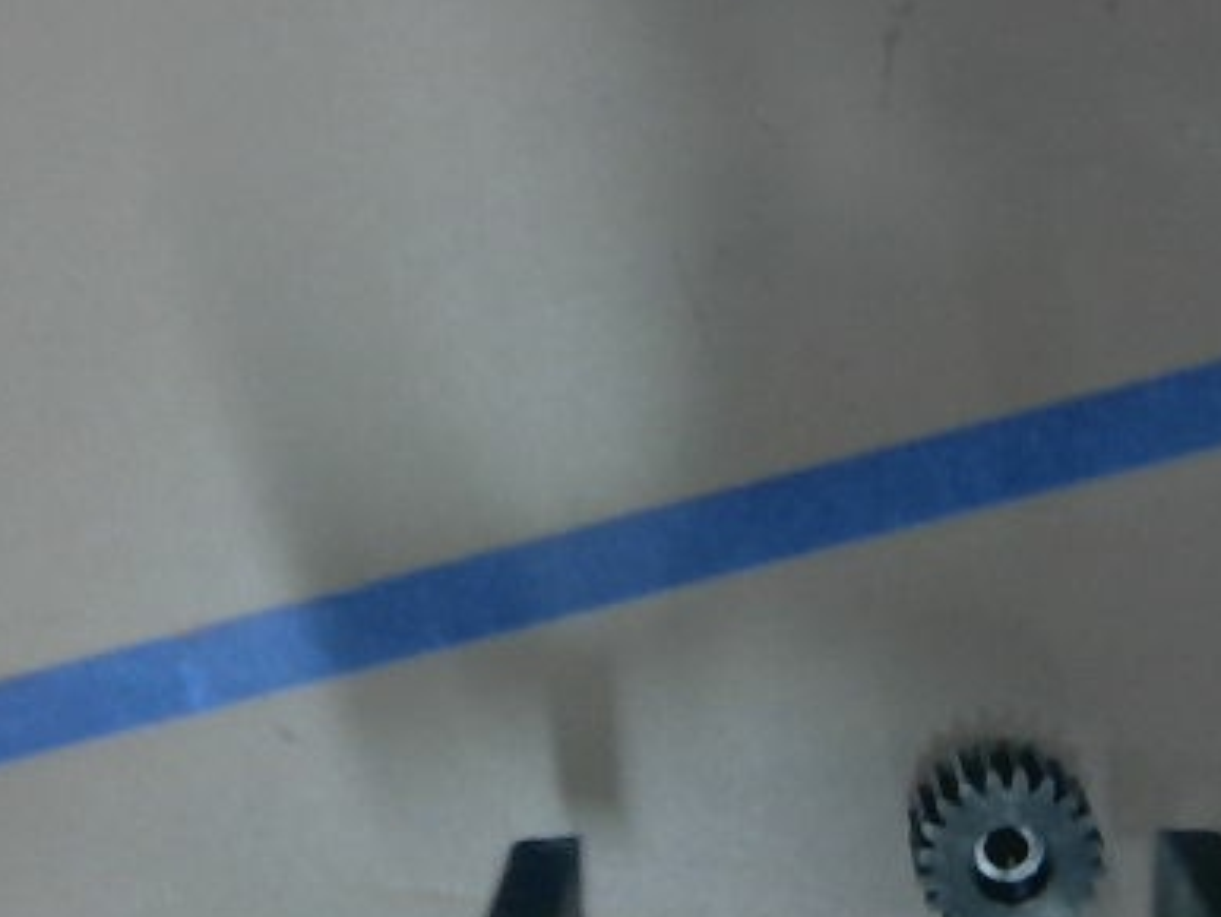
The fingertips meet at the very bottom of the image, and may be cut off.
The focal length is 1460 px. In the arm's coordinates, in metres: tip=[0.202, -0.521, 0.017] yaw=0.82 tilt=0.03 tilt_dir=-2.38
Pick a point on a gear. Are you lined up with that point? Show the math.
Gear: at (1007, 842)
Spot straight below the gripper: (859, 843)
Gap right in the image ≈ 0.017 m
Gap up in the image ≈ 0.001 m
Image right, in the arm's axes = (cos(yaw), sin(yaw)) = (cos(0.82), sin(0.82)) = (0.682, 0.731)
Image up, in the arm's axes = (-sin(yaw), cos(yaw)) = (-0.731, 0.682)
Move = gap right * image right + gap up * image up = 0.017 * (0.682, 0.731) + 0.001 * (-0.731, 0.682) = (0.011, 0.013) m
New position = tip + move = (0.202, -0.521) + (0.011, 0.013) = (0.213, -0.508) m
Distance to move = sqrt(0.011^2 + 0.013^2) = 0.017 m
Lined up (within 0.02 m)? 0.017 < 0.02, so yes
